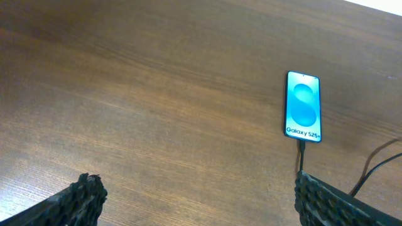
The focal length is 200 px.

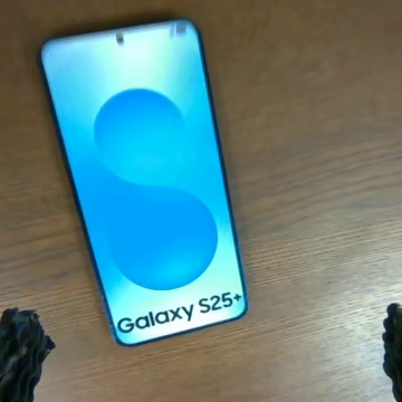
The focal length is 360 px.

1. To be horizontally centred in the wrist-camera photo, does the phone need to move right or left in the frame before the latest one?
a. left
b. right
a
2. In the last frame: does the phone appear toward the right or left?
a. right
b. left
b
